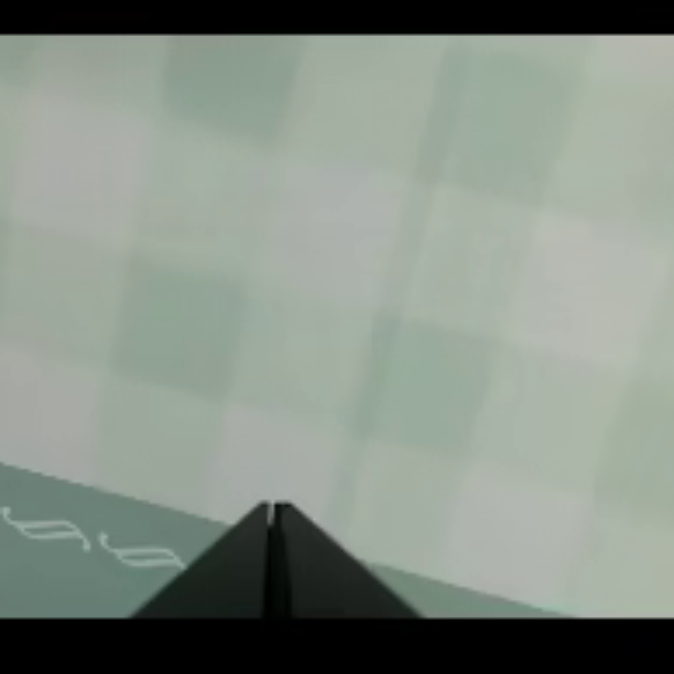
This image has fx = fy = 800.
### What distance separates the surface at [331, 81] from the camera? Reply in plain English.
From where the picture was taken, the surface at [331, 81] is about 24.2 cm away.

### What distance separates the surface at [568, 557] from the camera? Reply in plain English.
From where the picture was taken, the surface at [568, 557] is about 26.6 cm away.

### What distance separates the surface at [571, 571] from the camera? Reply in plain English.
From where the picture was taken, the surface at [571, 571] is about 26.7 cm away.

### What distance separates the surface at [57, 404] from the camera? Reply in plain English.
From where the picture was taken, the surface at [57, 404] is about 26.3 cm away.

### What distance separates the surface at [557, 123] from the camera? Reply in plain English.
From where the picture was taken, the surface at [557, 123] is about 24.2 cm away.

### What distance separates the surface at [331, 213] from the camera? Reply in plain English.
From where the picture was taken, the surface at [331, 213] is about 24.9 cm away.

